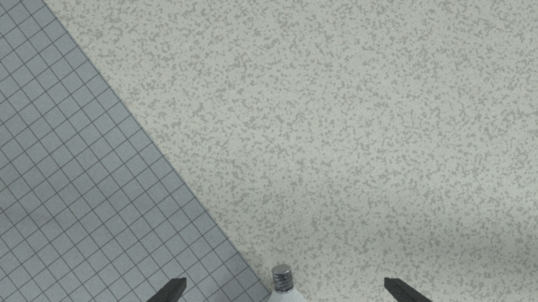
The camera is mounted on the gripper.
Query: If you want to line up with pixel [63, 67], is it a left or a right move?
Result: Looks like left.
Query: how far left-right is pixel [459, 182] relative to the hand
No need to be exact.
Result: Probably 13 centimetres right.
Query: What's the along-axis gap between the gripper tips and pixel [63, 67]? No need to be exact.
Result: 6 centimetres in the pointing direction.
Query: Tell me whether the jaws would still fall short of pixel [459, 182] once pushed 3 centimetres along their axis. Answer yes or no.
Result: Yes.
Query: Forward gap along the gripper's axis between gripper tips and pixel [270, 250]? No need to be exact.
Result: Pixel [270, 250]: 6 centimetres.
